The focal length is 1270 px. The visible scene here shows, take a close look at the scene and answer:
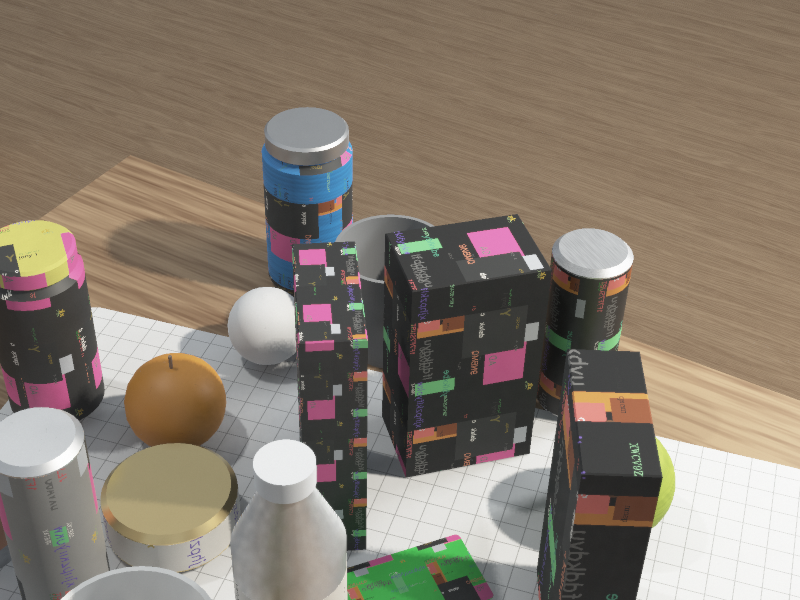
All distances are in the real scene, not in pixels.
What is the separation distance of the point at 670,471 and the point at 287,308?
29.3 centimetres

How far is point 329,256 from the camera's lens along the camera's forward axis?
746 mm

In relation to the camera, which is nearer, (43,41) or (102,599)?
(102,599)

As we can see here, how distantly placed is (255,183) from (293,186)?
1355mm

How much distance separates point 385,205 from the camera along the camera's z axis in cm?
221.6

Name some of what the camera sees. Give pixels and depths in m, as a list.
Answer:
- ball (263,326): 0.894 m
- can (170,507): 0.776 m

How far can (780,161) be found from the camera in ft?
7.726

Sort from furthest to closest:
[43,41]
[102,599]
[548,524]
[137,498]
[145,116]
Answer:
[43,41]
[145,116]
[137,498]
[548,524]
[102,599]

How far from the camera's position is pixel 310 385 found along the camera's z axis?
2.314 feet

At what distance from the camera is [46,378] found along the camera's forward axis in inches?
33.11

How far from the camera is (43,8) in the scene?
277.9 cm

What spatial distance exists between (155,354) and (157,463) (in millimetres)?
151

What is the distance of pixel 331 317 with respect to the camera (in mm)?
702

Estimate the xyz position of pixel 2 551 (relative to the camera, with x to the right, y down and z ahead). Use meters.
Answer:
(-0.243, 0.154, 0.775)

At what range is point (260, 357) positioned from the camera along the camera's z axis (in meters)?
0.905

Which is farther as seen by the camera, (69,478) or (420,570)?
(420,570)

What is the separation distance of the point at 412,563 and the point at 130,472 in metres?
0.186

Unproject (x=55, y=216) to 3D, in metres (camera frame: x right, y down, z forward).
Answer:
(-0.292, -0.071, 1.073)
